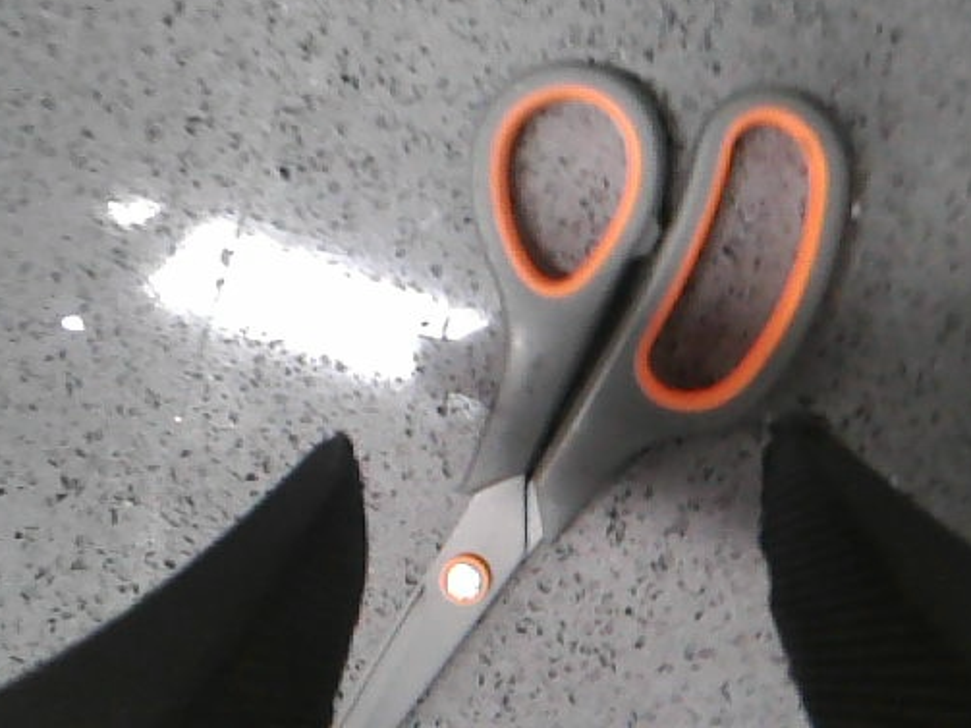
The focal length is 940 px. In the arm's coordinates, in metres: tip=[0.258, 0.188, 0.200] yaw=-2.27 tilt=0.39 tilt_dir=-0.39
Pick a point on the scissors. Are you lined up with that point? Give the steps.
Scissors: at (583, 404)
Where the gripper would land: (621, 397)
Error right in the picture: about -0.008 m
Error up in the picture: about -0.001 m
Picture right, in the arm's axes = (cos(yaw), sin(yaw)) = (cos(-2.27), sin(-2.27)) = (-0.644, -0.765)
Picture up, in the arm's axes = (-sin(yaw), cos(yaw)) = (0.765, -0.644)
Move = error right * picture right + error up * picture up = -0.008 * (-0.644, -0.765) + (-0.001) * (0.765, -0.644) = (0.004, 0.007) m
Goal = tip + move = (0.258, 0.188) + (0.004, 0.007) = (0.262, 0.195) m
Distance to move = sqrt(0.004^2 + 0.007^2) = 0.008 m
Lined up (within 0.02 m)? 0.008 < 0.02, so yes
